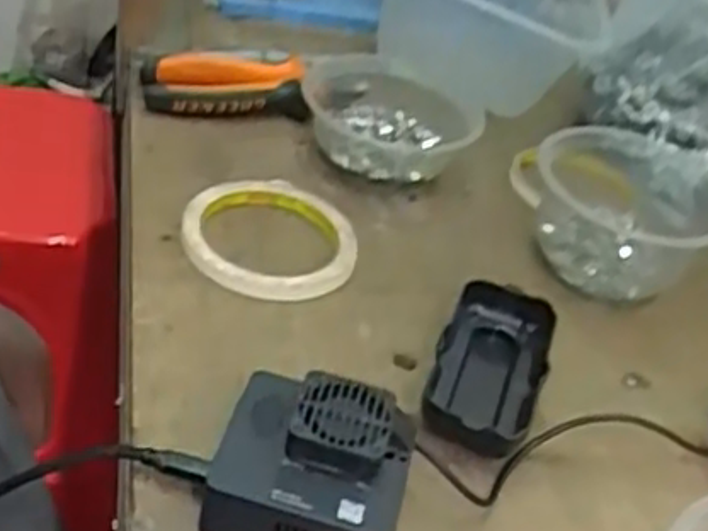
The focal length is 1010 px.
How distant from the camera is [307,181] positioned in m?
0.632

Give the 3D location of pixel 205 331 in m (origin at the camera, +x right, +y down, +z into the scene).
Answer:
(-0.075, 0.033, 0.502)

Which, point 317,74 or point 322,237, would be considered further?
point 317,74

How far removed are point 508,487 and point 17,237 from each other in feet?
2.131

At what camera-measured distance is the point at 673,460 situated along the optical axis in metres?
0.490

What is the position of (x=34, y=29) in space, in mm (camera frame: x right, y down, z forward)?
(-493, -364, 1551)

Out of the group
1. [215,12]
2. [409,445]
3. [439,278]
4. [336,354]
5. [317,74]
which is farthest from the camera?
[215,12]

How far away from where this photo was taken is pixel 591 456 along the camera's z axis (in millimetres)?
482

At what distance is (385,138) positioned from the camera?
2.094ft

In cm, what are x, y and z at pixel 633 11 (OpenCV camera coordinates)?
(19.5, -17.7, 71.5)

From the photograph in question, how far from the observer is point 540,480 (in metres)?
0.471

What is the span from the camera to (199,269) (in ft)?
1.762

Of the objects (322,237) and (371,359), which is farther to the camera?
(322,237)

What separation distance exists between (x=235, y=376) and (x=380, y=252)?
140 mm

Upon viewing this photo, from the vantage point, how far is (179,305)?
1.685ft

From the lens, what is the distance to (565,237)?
0.611m

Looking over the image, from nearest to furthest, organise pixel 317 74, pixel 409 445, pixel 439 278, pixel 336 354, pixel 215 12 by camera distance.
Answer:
pixel 409 445 < pixel 336 354 < pixel 439 278 < pixel 317 74 < pixel 215 12

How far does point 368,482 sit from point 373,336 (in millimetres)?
130

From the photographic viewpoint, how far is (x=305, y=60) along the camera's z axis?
68.6 centimetres

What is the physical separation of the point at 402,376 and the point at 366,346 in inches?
0.99

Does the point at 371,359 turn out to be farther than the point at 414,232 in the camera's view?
No

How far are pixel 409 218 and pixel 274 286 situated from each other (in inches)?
4.75
